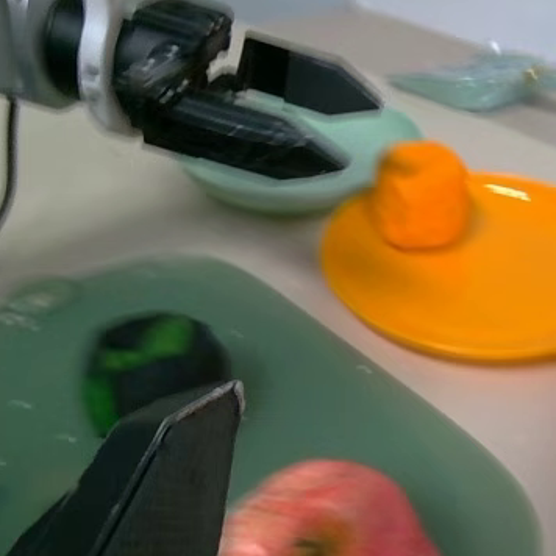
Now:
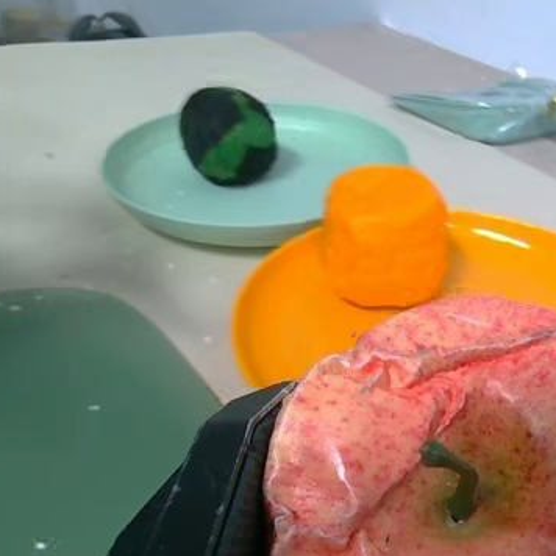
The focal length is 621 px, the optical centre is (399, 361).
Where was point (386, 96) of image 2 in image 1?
[381, 75]
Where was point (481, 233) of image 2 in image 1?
[490, 187]
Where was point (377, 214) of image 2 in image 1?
[417, 179]
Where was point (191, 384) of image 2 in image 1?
[299, 314]
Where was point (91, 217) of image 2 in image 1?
[173, 200]
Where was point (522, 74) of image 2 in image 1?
[495, 46]
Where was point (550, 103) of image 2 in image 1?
[525, 74]
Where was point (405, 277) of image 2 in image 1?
[439, 225]
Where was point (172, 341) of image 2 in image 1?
[273, 286]
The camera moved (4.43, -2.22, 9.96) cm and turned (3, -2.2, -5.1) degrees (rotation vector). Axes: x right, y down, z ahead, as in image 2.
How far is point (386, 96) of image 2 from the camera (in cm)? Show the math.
Match in image 1: (381, 75)
Lens distortion: small
Corrected for the turn = (381, 75) rotated by (-3, 2.2, 5.1) degrees = (428, 114)
Disparity in x = 428 - 386 = 42 px
Pixels from centre = 428 - 399 = 29 px
Depth = (focal length * move right - pixels from centre * move ahead) / disparity = (621 * 4.43 - 29 * 9.96) / 42 = (2751.03 - 288.84) / 42 = 2462.19 / 42 = 58.6 cm
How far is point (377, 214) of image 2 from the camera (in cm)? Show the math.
Match in image 1: (417, 179)
Lens distortion: small
Corrected for the turn = (417, 179) rotated by (-3, 2.2, 5.1) degrees = (455, 217)
Disparity in x = 455 - 377 = 78 px
Pixels from centre = 455 - 399 = 56 px
Depth = (focal length * move right - pixels from centre * move ahead) / disparity = (621 * 4.43 - 56 * 9.96) / 78 = (2751.03 - 557.76) / 78 = 2193.27 / 78 = 28.1 cm
